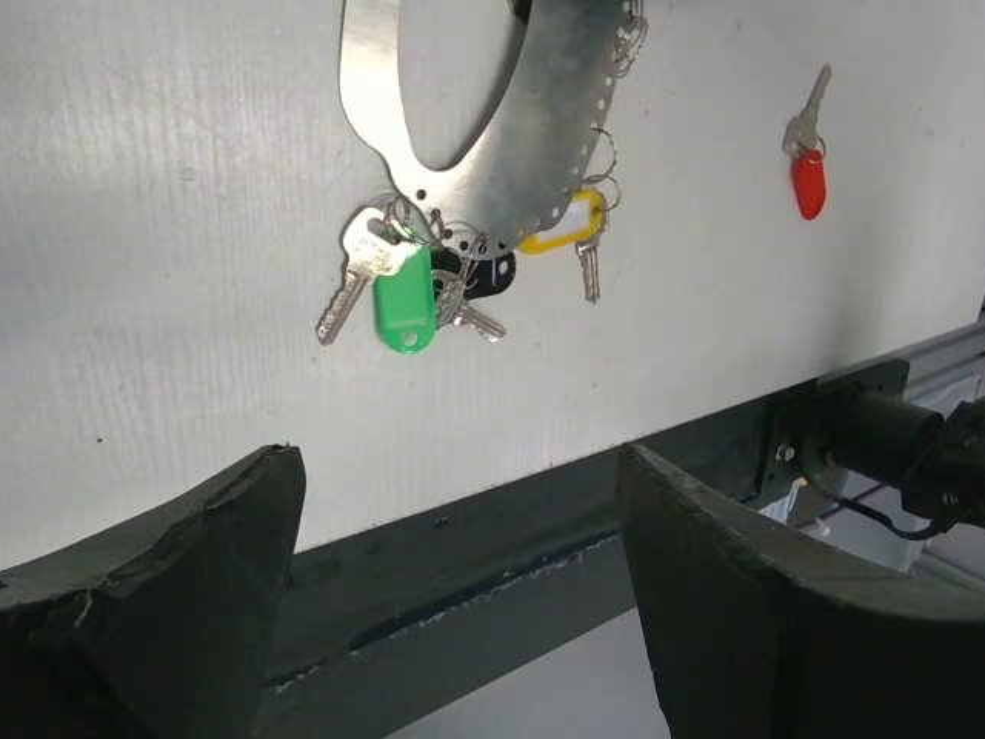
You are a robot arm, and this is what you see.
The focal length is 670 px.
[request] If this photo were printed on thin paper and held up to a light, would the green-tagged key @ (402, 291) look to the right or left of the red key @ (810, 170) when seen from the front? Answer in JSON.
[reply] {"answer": "left"}
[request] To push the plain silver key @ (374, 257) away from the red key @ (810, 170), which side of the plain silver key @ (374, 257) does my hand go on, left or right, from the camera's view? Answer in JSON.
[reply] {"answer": "right"}
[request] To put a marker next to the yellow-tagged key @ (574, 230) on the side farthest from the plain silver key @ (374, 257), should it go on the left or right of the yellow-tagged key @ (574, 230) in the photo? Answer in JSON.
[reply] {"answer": "right"}
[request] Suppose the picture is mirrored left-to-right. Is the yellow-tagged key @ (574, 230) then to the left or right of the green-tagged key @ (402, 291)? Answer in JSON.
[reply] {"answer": "left"}
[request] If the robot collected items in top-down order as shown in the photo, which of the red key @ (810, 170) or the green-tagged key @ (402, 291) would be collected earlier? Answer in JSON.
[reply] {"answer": "the red key"}
